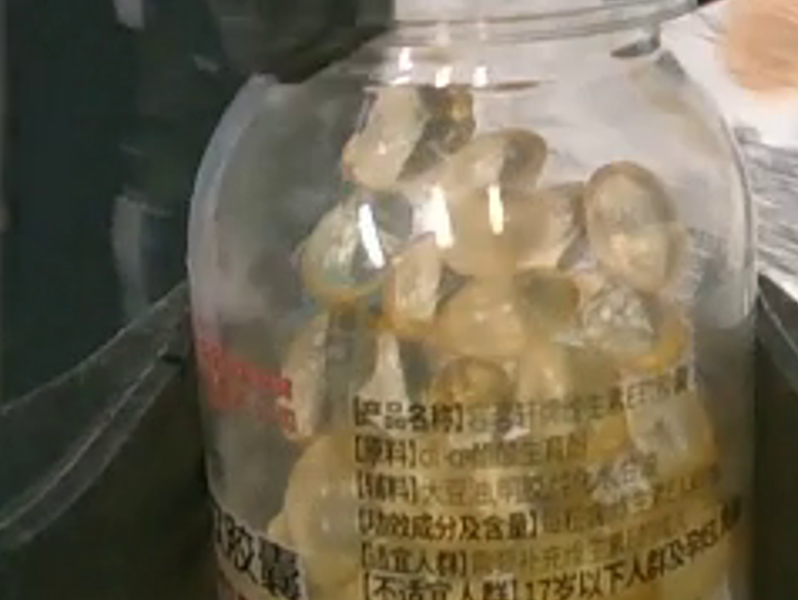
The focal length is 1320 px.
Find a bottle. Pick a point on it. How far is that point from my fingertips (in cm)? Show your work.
Where the fingertips would meet: pixel (491, 298), depth ≈ 14.9 cm
Bottle: pixel (477, 249), depth ≈ 9.8 cm
Forward = object depth - fingertip depth = 9.8 - 14.9 = -5.1 cm
Right of the fingertips ≈ -0.1 cm
Down from the fingertips ≈ -1.0 cm
Straight-line distance = √(forward² + right² + down²) = √((-5.1)² + (-0.1)² + (-1.0)²) = 5.2 cm
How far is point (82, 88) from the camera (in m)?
0.42
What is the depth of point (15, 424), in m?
0.10
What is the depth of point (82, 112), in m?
0.41
